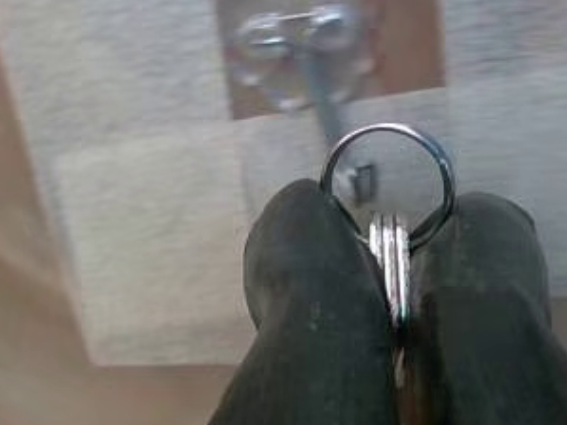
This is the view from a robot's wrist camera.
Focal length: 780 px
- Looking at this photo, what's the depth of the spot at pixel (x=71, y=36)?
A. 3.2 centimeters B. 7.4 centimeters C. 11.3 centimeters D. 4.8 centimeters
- C
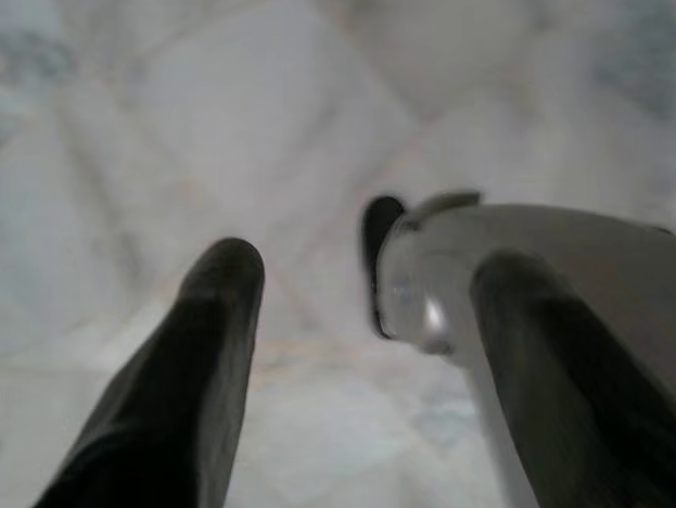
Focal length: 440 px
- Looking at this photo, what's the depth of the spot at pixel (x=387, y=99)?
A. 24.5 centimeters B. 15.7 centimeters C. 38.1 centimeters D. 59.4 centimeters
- D
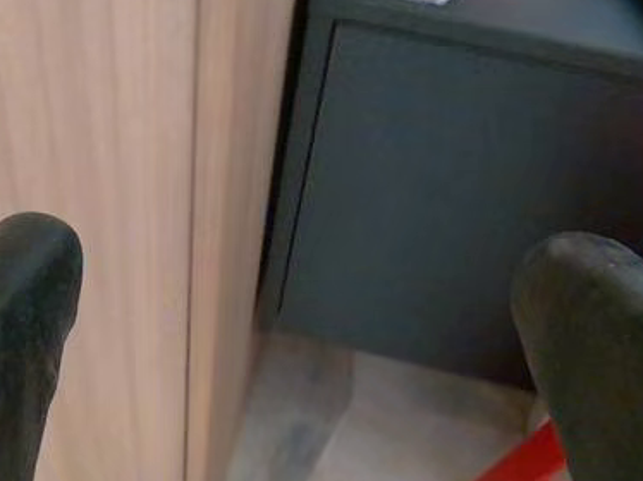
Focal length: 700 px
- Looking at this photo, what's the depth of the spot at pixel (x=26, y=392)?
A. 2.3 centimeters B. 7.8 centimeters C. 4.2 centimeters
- B
